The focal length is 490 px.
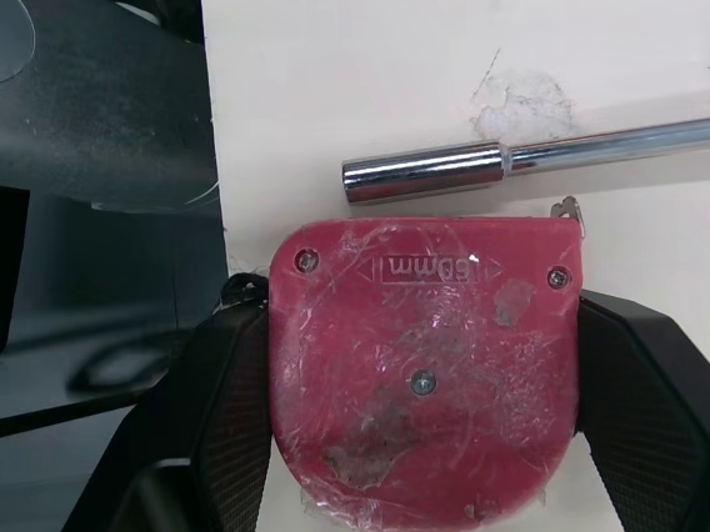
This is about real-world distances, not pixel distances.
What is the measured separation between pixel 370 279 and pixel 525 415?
0.04 metres

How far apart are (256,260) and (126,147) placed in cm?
16.1

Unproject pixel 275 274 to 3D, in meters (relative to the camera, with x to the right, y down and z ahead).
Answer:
(-0.014, 0.001, 0.089)

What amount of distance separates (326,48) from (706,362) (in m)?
0.10

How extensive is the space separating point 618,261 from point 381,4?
0.262ft

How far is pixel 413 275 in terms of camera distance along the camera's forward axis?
8.7cm

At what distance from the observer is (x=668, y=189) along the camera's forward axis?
10.7 cm

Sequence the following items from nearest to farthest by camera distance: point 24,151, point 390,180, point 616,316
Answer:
point 616,316 < point 390,180 < point 24,151

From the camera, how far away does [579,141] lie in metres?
0.10

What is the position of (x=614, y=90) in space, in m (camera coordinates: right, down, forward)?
(0.060, -0.041, 0.110)

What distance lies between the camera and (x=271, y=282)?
0.294ft

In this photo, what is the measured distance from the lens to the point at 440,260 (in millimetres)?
87

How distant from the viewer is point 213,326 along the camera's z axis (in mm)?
81

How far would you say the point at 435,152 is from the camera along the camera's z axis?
0.342 ft

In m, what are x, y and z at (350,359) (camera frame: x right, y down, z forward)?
(-0.001, 0.016, 0.086)

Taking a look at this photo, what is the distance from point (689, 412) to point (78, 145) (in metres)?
0.23

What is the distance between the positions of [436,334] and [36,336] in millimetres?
909

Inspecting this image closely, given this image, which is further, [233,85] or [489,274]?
[233,85]

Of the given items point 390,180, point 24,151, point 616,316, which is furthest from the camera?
point 24,151

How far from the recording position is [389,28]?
0.11 m

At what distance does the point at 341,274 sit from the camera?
0.288 feet

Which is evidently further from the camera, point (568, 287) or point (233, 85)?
point (233, 85)

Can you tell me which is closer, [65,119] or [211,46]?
[211,46]
